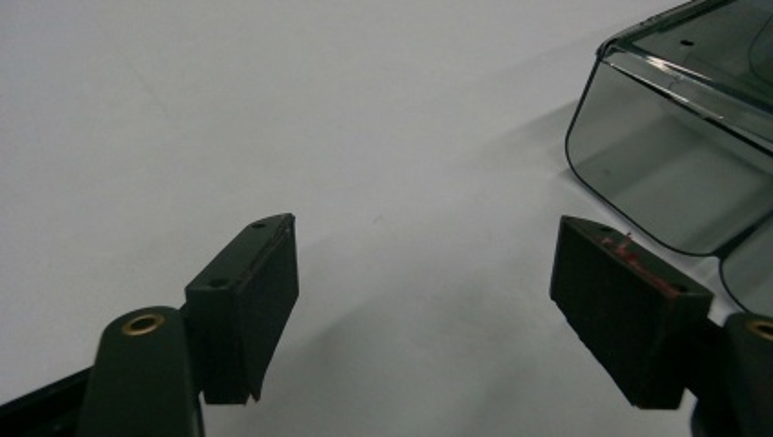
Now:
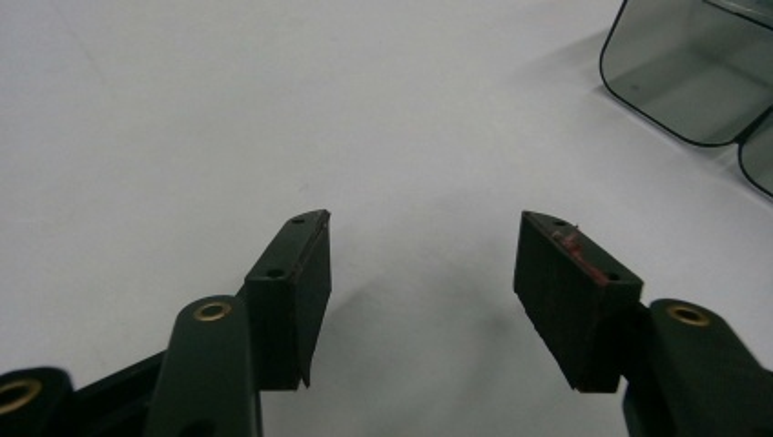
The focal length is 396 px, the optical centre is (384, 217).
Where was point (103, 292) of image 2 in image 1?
hidden
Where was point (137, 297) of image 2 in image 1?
hidden
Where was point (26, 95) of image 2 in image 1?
[93, 129]
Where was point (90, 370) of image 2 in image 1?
hidden
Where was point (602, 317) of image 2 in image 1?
on the gripper
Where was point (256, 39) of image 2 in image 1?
[309, 69]
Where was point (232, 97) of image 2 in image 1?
[294, 128]
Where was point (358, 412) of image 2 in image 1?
out of view
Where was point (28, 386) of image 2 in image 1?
on the gripper
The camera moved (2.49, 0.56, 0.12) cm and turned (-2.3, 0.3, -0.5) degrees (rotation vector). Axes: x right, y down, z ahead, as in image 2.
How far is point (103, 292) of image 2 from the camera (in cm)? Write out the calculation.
Same point in image 1: hidden, so can't triangulate
Estimated depth ≈ 11.5 cm
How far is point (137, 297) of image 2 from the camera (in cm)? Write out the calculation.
Same point in image 1: hidden, so can't triangulate
Estimated depth ≈ 11.4 cm
